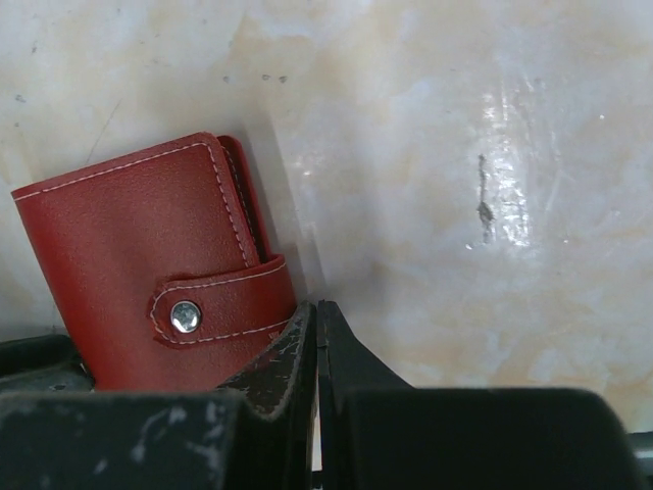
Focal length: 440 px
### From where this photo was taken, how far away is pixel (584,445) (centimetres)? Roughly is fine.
3 centimetres

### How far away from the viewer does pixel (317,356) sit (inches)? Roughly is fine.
4 inches

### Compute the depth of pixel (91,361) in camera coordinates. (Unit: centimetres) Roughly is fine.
15 centimetres

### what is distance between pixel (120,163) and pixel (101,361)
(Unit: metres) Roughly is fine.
0.07 metres

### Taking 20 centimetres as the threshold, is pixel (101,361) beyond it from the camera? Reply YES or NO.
NO

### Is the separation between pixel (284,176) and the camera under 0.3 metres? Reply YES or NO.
YES

